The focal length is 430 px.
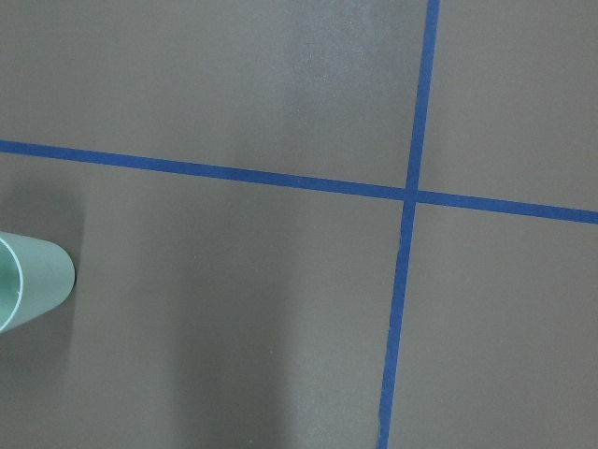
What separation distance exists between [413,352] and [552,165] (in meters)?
0.191

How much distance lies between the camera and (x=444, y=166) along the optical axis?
0.355 metres

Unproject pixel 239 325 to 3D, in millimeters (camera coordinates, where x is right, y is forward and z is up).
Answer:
(-49, 355, -85)

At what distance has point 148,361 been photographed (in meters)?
0.356

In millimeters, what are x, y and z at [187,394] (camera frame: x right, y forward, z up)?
(-92, 354, -141)

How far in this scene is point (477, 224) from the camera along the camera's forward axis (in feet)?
1.156

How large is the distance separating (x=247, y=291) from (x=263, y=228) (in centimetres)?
5.3

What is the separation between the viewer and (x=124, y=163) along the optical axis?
14.21 inches

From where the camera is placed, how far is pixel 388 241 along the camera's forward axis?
35.4 cm

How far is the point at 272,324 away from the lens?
13.95 inches

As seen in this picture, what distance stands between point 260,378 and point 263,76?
0.250 meters

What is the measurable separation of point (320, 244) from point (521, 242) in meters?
0.164

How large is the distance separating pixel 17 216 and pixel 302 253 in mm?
242

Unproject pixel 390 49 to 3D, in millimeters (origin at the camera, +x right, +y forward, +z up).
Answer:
(76, 359, 144)

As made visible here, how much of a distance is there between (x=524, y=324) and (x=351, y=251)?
0.152 m

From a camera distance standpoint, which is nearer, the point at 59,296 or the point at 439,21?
the point at 59,296

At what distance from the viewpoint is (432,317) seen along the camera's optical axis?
1.152 ft

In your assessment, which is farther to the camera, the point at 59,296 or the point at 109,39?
the point at 109,39

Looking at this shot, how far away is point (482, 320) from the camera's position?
35.0cm

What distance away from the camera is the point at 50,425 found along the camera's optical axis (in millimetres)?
356
